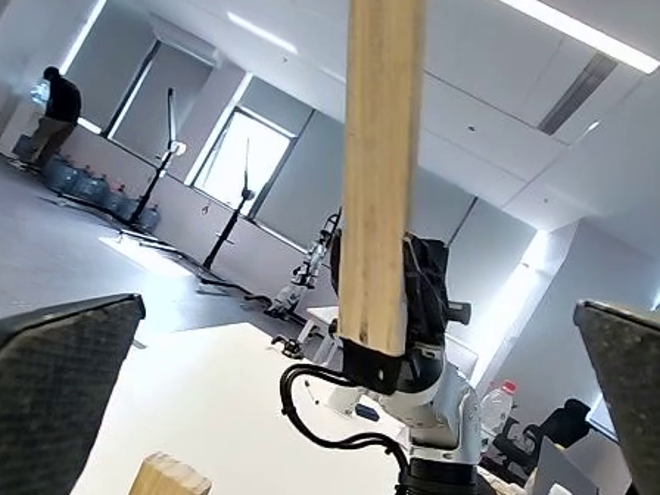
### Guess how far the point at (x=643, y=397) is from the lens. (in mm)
The point at (x=643, y=397) sits about 63 mm away.

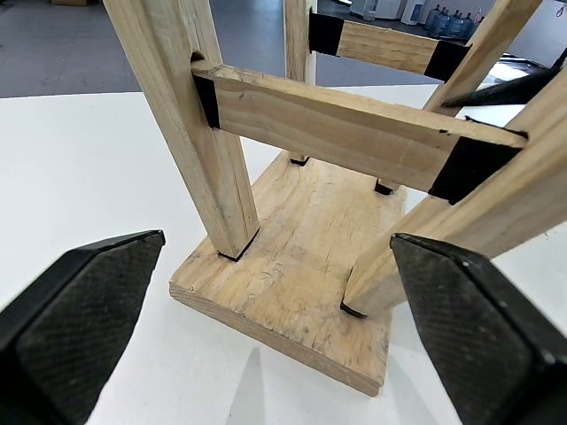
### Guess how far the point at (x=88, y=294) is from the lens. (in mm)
The point at (x=88, y=294) sits about 63 mm away.

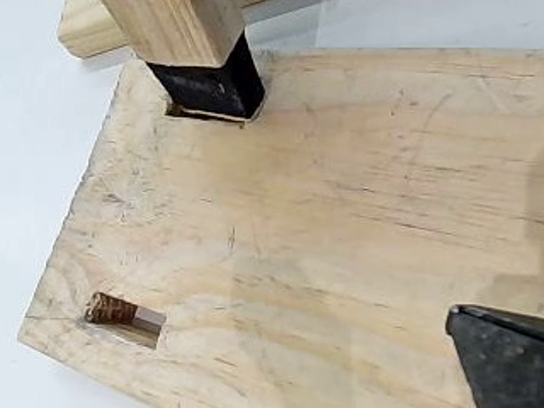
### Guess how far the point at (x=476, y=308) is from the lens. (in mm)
The point at (x=476, y=308) sits about 91 mm away.

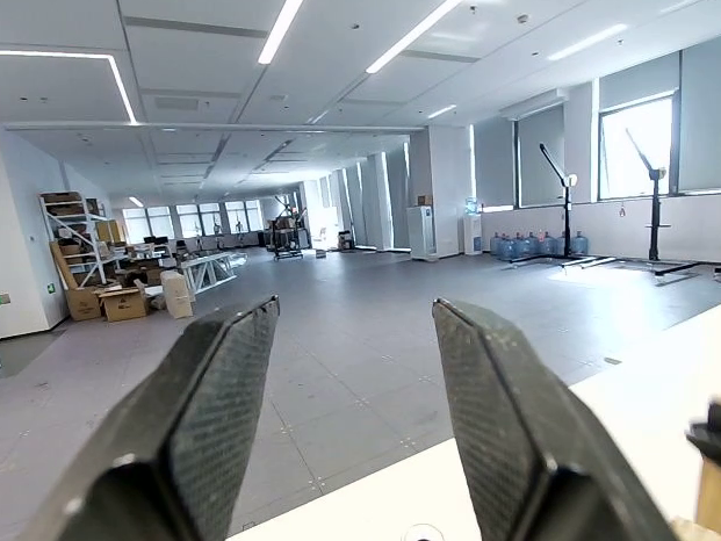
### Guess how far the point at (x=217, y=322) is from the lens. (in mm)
The point at (x=217, y=322) sits about 73 mm away.

